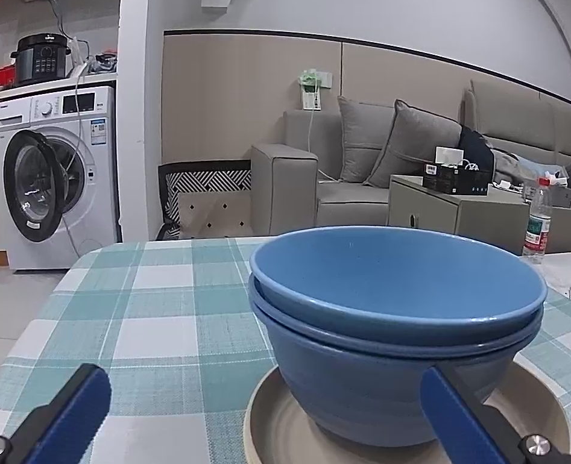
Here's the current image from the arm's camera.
Q1. Could you check if the counter located at <160, 316> is closer to the camera than 0.7 feet? Yes or no? Don't guess: give 'null' if it isn't shown.
A1. No.

Q2. Nearer to camera: point <365, 395>, or point <486, 131>?
A2. point <365, 395>

